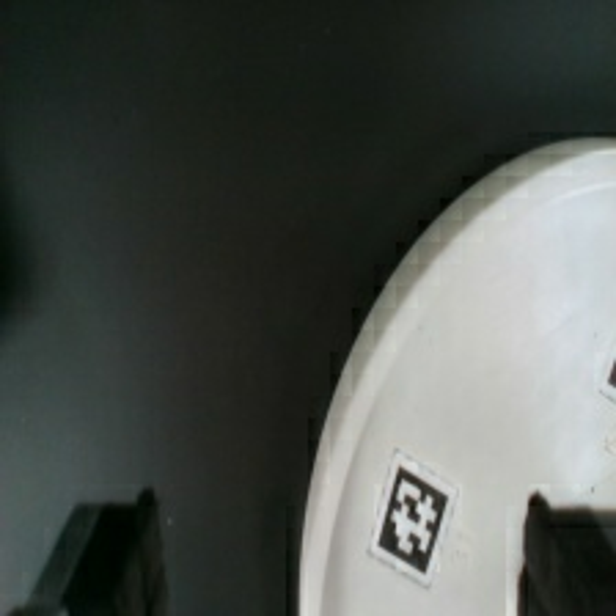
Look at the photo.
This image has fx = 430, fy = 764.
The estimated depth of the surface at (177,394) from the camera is 0.156 metres.
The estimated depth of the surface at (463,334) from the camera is 0.151 metres.
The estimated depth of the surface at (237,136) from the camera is 0.143 metres.
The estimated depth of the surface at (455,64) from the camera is 0.142 metres.
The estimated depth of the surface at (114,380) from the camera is 0.155 metres.
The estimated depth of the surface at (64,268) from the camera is 0.148 metres.
